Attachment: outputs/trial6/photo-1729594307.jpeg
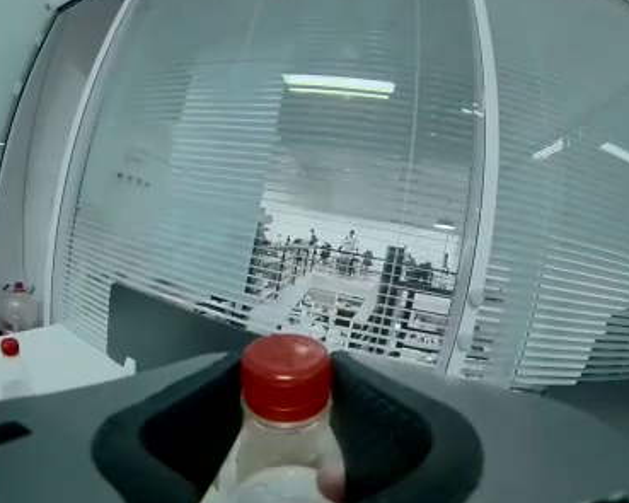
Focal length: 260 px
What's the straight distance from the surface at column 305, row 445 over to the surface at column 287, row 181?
The actual distance between the surface at column 305, row 445 and the surface at column 287, row 181 is close to 56.5 centimeters.
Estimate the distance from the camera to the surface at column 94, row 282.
From the lens, the surface at column 94, row 282 is about 67.5 centimeters away.
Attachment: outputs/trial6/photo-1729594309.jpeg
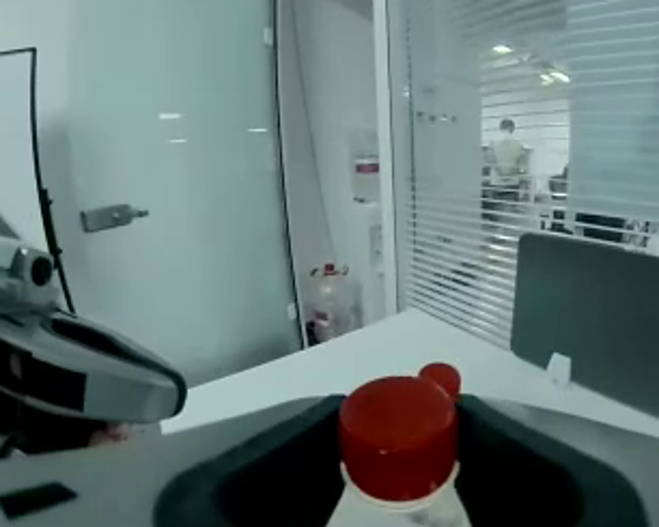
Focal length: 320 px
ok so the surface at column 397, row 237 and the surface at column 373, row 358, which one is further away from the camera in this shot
Of the surface at column 397, row 237 and the surface at column 373, row 358, the more remote from the camera is the surface at column 397, row 237.
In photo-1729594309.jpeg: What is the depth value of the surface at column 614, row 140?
The camera sees the surface at column 614, row 140 at a depth of 35.5 centimeters.
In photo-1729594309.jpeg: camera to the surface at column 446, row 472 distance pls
The camera sees the surface at column 446, row 472 at a depth of 9.0 centimeters.
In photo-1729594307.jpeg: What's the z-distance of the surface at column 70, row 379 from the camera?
The camera is separated from the surface at column 70, row 379 by 45.8 centimeters.
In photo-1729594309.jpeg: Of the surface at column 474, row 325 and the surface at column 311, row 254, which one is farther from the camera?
Given the surface at column 311, row 254 and the surface at column 474, row 325, the farther one from the lens is the surface at column 311, row 254.
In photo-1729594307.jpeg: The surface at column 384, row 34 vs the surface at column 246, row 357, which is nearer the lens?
Of the surface at column 384, row 34 and the surface at column 246, row 357, the one in front from the camera's view is the surface at column 246, row 357.
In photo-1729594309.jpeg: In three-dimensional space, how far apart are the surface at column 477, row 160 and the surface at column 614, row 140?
The real-world distance between the surface at column 477, row 160 and the surface at column 614, row 140 is approximately 27.6 centimeters.
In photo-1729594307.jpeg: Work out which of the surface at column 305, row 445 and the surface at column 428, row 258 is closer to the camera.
Of the surface at column 428, row 258 and the surface at column 305, row 445, the one nearer the lens is the surface at column 305, row 445.
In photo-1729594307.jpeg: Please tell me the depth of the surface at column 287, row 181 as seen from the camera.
The surface at column 287, row 181 appears at a camera distance of 59.7 centimeters.
